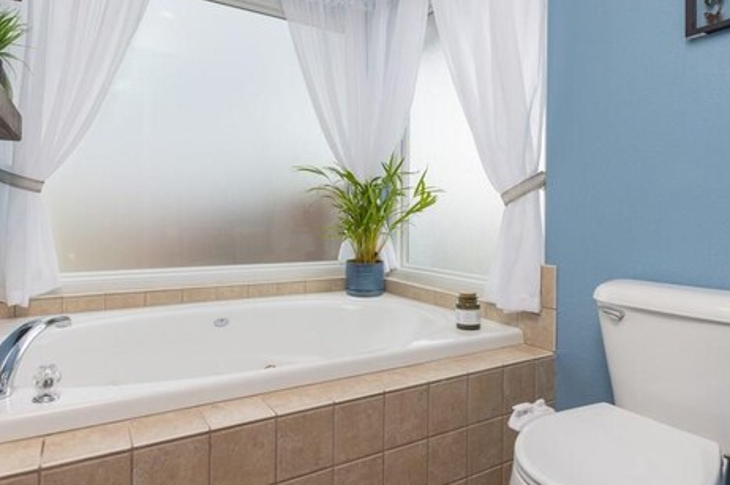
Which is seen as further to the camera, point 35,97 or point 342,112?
point 342,112

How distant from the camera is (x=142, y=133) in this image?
7.26 feet

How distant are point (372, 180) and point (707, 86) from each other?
1.53 meters

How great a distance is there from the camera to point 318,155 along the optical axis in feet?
8.94

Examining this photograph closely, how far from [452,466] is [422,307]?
87 cm

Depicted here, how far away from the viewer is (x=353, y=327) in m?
2.41

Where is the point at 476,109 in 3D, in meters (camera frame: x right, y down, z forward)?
(0.48, -0.58, 2.01)

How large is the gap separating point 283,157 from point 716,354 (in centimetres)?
208

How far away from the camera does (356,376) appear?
1524mm

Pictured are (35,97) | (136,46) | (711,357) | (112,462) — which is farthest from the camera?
(136,46)

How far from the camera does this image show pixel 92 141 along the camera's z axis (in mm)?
2098

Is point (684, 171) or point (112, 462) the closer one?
point (112, 462)

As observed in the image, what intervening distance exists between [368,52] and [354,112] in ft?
1.23

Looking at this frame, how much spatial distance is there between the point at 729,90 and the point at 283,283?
78.9 inches

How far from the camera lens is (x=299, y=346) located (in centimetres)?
236

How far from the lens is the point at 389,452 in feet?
4.73

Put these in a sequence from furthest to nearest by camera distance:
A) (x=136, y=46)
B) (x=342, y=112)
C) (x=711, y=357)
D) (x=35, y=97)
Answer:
(x=342, y=112) > (x=136, y=46) > (x=35, y=97) > (x=711, y=357)

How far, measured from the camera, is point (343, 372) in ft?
4.94

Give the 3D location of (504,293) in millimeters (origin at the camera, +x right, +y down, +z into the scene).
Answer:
(561, 202, 1923)

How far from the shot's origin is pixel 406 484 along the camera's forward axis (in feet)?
4.88

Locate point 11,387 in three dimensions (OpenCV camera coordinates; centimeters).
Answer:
(-90, 37, 114)

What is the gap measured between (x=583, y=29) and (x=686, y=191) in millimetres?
696

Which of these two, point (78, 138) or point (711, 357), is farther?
point (78, 138)
